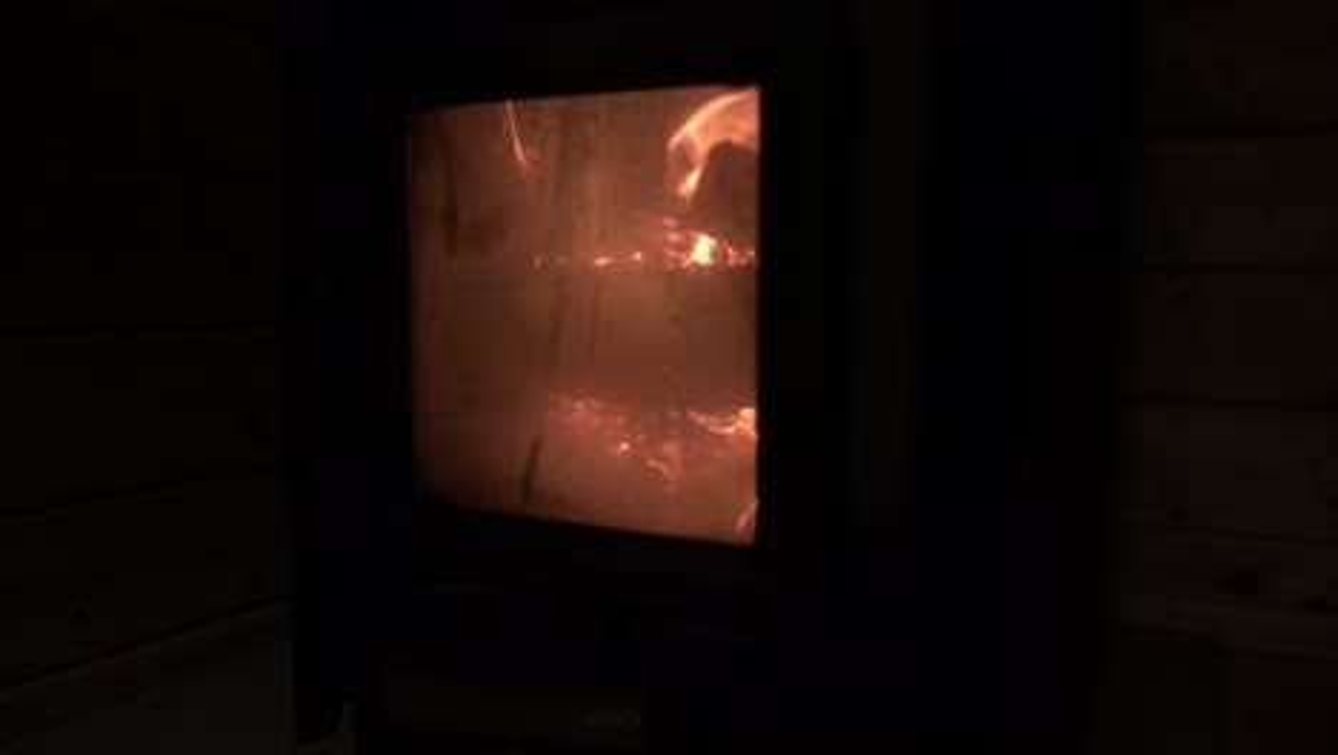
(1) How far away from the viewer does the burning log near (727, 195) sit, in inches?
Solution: 51.4 in
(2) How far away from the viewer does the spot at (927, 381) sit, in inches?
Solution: 48.6 in
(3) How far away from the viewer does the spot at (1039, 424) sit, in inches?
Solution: 55.3 in
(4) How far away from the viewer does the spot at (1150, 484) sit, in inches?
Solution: 57.9 in
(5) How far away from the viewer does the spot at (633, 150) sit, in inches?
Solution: 53.2 in
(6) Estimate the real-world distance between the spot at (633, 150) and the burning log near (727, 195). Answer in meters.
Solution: 0.101 m
